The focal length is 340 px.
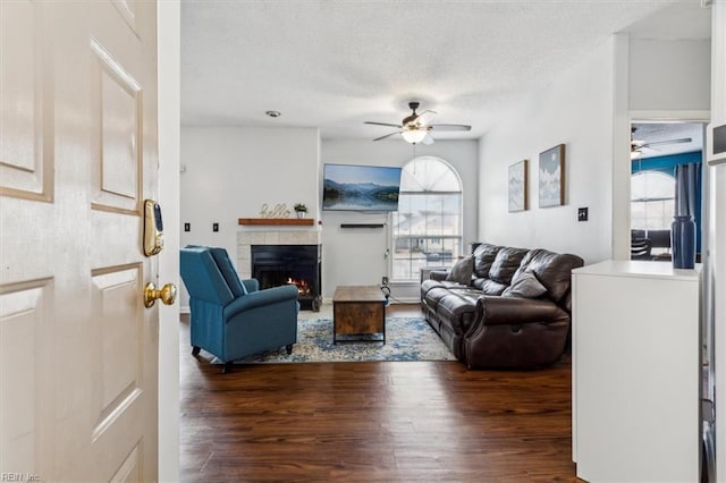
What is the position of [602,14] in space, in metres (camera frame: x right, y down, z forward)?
(1.74, -1.65, 2.50)

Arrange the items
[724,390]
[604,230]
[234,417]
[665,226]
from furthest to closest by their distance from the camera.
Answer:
[665,226], [604,230], [234,417], [724,390]

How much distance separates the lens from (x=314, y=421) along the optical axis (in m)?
2.17

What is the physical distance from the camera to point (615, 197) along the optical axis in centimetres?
278

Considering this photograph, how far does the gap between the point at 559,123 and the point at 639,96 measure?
0.75 m

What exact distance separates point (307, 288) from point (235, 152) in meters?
2.37

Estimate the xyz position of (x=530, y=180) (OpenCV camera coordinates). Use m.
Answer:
(2.03, -0.74, 4.18)

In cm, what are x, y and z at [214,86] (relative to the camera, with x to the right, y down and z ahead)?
(-162, -169, 375)

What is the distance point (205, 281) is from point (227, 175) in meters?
2.86

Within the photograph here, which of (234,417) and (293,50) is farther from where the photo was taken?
(293,50)

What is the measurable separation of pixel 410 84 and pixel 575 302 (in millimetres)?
2872

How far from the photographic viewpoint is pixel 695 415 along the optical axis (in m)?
1.39

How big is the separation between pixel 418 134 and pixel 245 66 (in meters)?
1.92

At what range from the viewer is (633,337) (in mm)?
1500

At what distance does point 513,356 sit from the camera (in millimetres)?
2926

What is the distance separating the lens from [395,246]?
19.6ft

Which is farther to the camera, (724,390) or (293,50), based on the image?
(293,50)

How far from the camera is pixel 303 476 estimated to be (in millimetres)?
1698

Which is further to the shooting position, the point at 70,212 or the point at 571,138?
the point at 571,138

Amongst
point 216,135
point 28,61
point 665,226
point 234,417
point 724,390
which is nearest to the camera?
point 28,61

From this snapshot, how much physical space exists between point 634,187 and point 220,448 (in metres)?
8.64

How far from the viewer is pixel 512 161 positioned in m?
4.64

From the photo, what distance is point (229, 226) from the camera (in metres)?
5.32
